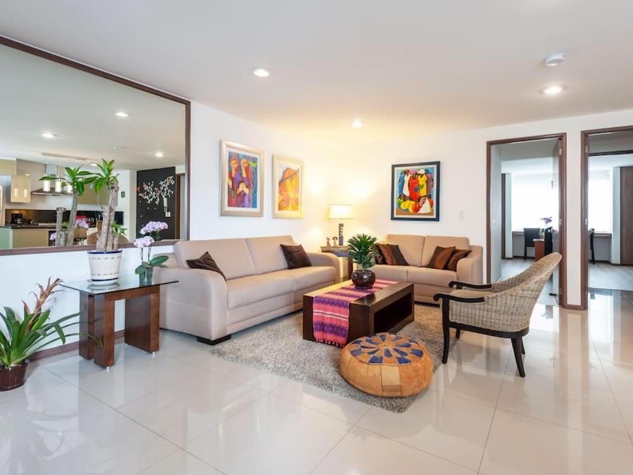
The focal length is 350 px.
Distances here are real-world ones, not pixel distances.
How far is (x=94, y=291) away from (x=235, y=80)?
7.02ft

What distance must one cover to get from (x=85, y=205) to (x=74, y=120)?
29.0 inches

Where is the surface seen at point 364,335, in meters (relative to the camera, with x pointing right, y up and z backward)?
(0.38, -0.77, -2.72)

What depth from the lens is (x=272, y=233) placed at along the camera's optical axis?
5.02 meters

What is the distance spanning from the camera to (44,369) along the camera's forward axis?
260 centimetres

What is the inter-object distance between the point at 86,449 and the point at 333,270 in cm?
324

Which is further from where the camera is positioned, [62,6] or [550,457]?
[62,6]

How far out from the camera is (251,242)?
171 inches

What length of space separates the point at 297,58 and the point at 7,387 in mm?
3056

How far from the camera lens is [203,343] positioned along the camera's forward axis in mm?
3099

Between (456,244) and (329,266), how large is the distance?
1.80m

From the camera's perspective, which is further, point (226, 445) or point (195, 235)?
point (195, 235)

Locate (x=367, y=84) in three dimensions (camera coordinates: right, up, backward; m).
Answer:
(0.48, 1.44, -3.27)

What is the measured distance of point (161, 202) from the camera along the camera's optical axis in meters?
3.62

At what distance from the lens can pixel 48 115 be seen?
2917 mm

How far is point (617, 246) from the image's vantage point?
8.05 meters

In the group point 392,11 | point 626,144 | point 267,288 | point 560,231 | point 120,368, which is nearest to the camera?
point 392,11

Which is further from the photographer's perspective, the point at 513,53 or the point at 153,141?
the point at 153,141

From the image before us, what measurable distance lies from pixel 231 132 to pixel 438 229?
3214 millimetres

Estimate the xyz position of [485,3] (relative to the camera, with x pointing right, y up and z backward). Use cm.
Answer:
(101, 140, -205)

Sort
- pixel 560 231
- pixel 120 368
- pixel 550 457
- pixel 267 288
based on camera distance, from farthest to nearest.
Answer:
pixel 560 231 > pixel 267 288 > pixel 120 368 > pixel 550 457

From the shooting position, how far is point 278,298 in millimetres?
3672

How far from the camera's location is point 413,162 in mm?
5334
